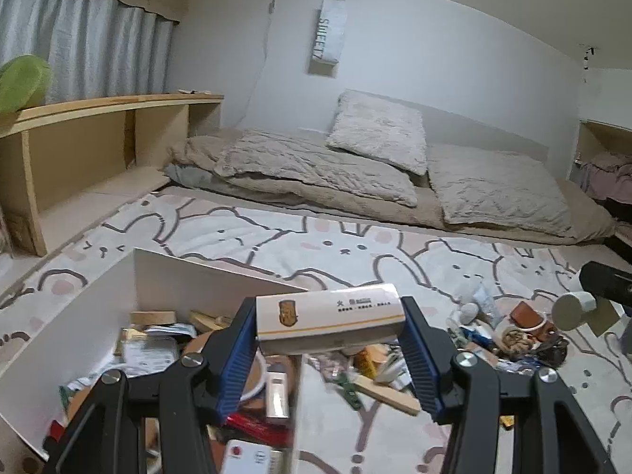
Query: Which image half, left or right, should the arm drop a lid in so it is on the other side from the part of the white open-topped box at (107, 307)?
Result: right
Query: Could the gripper sweep through the whole left half of the photo and hit the part of the white open-topped box at (107, 307)?
Result: yes
